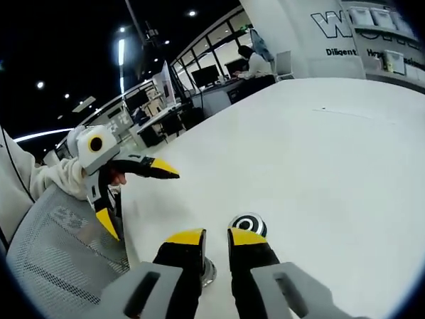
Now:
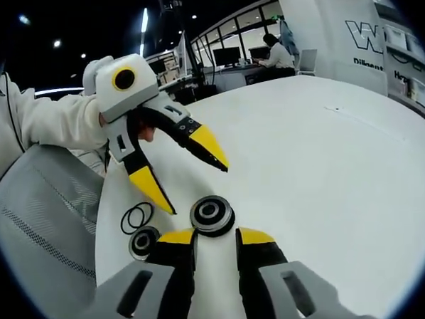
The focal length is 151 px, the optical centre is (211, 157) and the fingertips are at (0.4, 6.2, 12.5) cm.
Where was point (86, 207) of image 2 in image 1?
[106, 248]
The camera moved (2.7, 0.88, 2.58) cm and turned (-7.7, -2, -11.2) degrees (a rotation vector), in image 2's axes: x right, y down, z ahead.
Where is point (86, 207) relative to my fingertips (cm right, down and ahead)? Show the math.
Match in image 1: (106, 248)
Lens distortion: too large to triangulate
Depth ≈ 20.0 cm
Right of the camera ≈ -23.7 cm
Down from the camera ≈ 9.4 cm
From the fingertips = (right, down, depth) - fingertips = (-23.7, 9.4, 20.0) - (0.4, 6.2, 12.5) = (-24.1, 3.2, 7.5) cm
Between the fingers? no
